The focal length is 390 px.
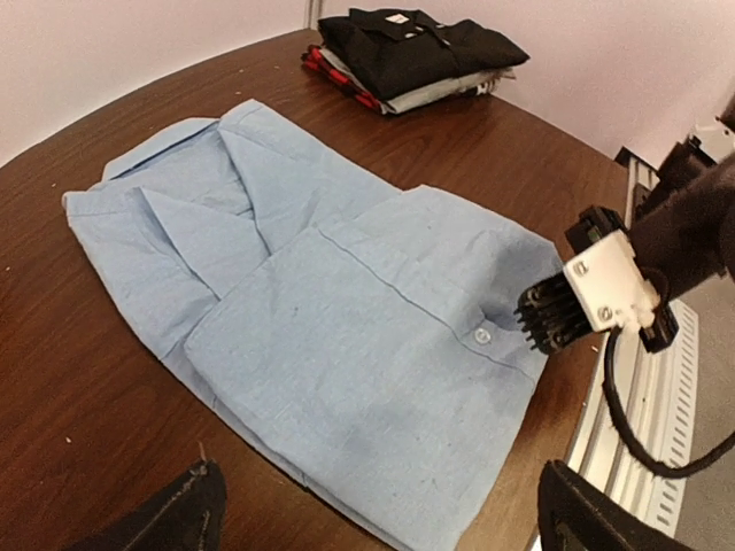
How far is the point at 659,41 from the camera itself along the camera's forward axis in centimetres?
41.5

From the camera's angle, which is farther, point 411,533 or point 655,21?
point 655,21

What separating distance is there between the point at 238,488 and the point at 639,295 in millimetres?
252

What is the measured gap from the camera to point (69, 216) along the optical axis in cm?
27.6

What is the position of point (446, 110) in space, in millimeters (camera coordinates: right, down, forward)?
(102, -259, 522)

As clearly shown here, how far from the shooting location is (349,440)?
203 millimetres

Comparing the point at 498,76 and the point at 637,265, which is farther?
the point at 498,76

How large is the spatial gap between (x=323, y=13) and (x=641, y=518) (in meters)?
0.994

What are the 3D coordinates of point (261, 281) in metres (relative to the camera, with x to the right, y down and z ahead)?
(-0.079, -0.004, 0.256)

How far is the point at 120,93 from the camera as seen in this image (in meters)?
0.470

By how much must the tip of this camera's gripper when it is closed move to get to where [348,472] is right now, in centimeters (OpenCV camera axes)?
(-1.6, 4.7, 10.0)

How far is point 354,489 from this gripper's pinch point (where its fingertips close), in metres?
0.110

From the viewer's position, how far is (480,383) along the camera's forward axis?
22.5 centimetres

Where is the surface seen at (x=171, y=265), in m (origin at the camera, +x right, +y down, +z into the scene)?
(-0.154, -0.016, 0.262)

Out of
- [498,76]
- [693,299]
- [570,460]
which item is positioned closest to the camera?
[570,460]

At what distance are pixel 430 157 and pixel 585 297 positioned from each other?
0.316 metres

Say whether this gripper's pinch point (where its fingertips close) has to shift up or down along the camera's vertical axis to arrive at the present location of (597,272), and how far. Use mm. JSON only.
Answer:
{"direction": "up", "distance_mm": 60}

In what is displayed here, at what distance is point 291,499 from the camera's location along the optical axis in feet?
0.672

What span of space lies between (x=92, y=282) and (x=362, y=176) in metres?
0.275

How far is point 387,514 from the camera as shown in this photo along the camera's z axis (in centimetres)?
18.1

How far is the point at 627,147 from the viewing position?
1.858 feet

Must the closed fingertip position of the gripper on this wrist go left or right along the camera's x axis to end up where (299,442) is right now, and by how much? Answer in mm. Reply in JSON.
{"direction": "left", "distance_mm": 44}

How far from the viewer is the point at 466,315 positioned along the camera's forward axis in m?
0.256

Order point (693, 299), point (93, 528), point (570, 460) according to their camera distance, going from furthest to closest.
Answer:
point (693, 299) → point (570, 460) → point (93, 528)

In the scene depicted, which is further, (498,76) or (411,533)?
(498,76)

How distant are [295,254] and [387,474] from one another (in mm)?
160

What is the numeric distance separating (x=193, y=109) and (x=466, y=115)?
0.389 meters
